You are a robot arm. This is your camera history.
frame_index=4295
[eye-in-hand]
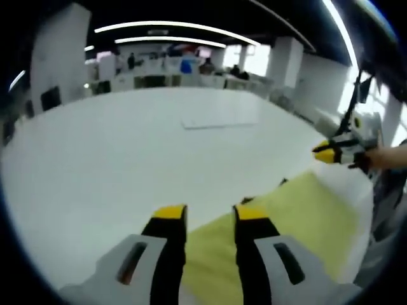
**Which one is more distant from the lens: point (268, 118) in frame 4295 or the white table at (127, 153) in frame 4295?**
point (268, 118) in frame 4295

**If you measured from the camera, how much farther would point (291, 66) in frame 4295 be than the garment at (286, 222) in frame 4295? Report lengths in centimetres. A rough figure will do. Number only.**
280

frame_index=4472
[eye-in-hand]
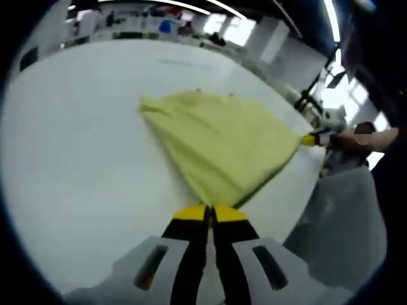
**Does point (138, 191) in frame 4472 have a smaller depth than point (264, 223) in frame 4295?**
No.

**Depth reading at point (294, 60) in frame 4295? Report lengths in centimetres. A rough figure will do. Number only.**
287

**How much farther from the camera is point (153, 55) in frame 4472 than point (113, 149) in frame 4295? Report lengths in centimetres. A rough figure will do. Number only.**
16

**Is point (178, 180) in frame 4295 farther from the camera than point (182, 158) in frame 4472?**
Yes.

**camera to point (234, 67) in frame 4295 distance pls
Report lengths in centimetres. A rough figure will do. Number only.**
417

